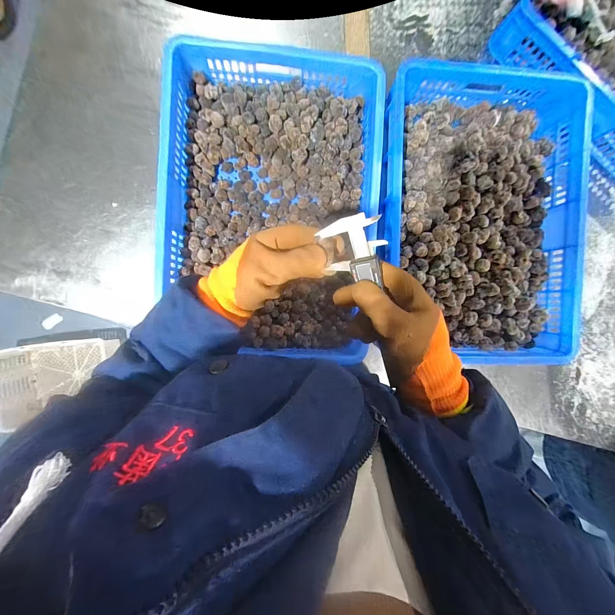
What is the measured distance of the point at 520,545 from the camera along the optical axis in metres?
0.161

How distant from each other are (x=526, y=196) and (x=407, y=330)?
0.583 meters

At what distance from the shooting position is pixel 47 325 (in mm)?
1289

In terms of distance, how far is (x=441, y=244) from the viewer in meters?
0.555

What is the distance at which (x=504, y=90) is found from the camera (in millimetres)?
590

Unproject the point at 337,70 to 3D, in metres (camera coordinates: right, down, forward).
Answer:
(0.059, -0.465, 0.530)

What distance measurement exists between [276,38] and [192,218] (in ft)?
1.414

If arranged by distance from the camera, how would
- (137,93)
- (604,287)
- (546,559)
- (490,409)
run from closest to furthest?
(546,559) < (490,409) < (137,93) < (604,287)

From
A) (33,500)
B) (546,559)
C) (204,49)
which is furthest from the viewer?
(204,49)

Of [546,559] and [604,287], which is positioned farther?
[604,287]

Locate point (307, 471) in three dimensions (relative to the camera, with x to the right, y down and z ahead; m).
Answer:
(0.000, 0.080, 0.132)

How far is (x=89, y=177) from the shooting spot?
0.567 metres

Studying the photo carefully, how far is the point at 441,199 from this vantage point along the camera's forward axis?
0.561 m

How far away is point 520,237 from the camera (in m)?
0.596

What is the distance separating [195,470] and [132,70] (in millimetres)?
786

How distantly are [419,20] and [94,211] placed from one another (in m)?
0.830

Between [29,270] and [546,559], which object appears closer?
[546,559]

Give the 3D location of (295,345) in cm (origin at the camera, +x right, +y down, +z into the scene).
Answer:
(-2.6, 8.1, 58.1)

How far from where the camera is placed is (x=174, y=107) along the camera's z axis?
19.86 inches

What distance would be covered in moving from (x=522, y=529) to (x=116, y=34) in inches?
38.23

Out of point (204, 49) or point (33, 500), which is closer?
point (33, 500)

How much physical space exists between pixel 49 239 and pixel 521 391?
44.34 inches

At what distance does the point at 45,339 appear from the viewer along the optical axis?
1249 millimetres
